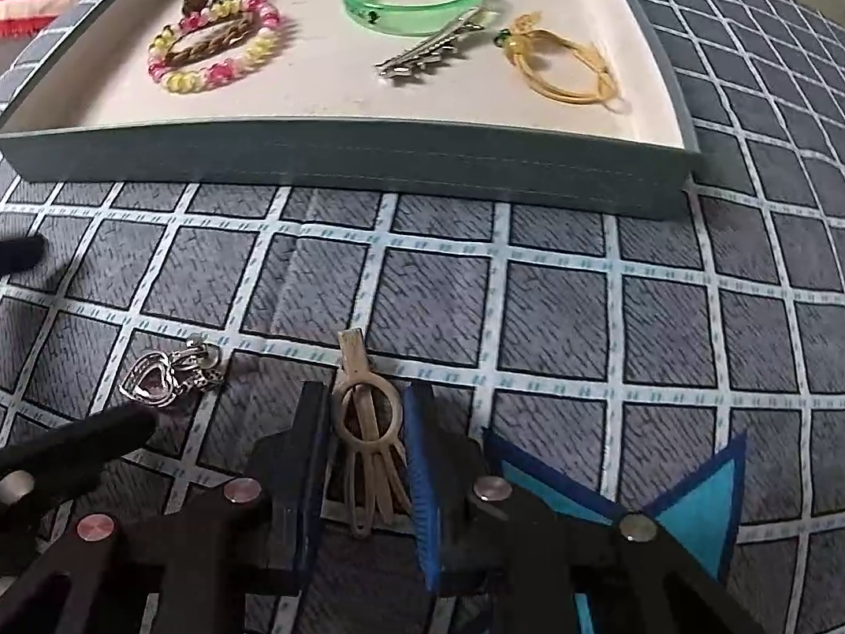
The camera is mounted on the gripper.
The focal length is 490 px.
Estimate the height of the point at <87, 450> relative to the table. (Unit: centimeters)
Its height is 2.6 centimeters.
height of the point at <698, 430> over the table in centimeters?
Its height is 0.0 centimeters.
